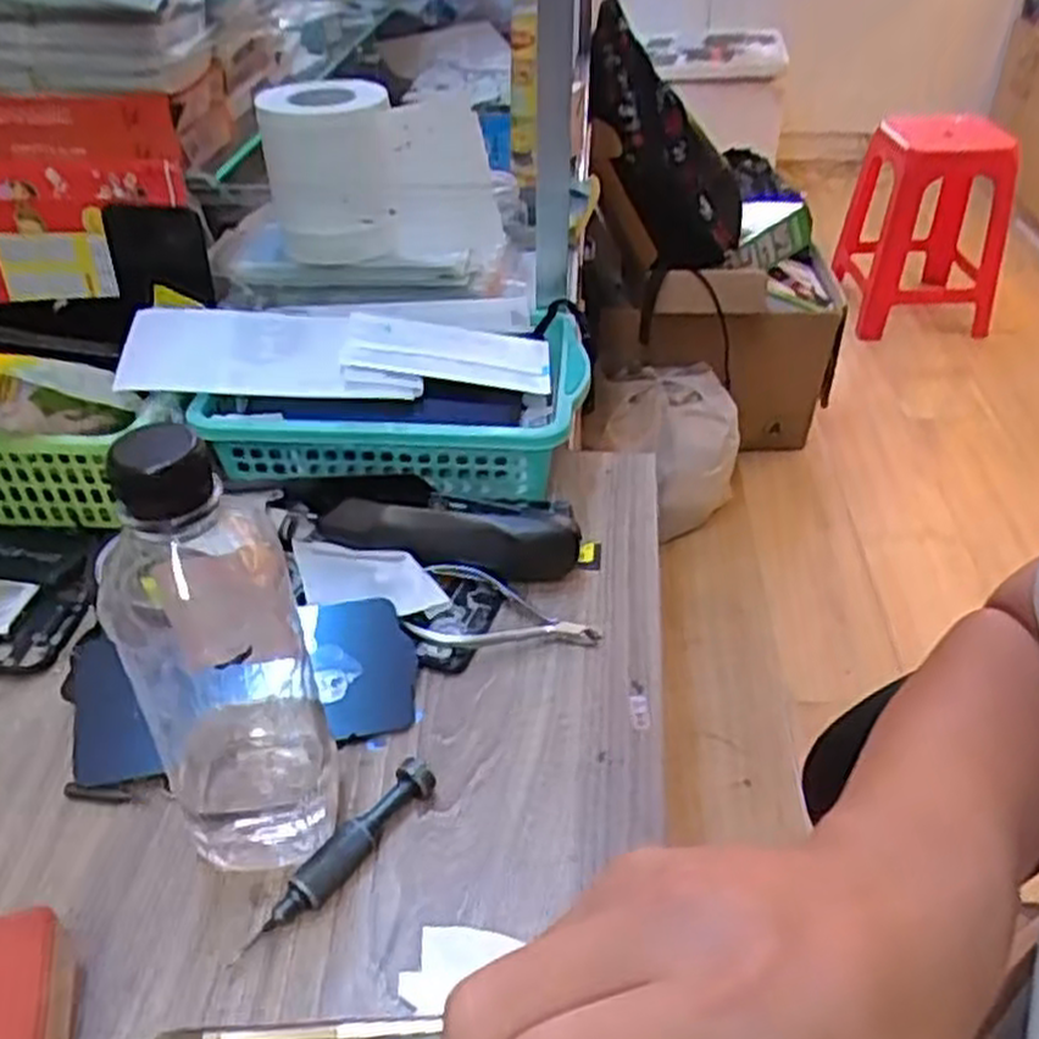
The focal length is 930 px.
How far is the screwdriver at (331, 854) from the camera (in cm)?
37.8
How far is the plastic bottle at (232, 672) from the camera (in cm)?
34.4
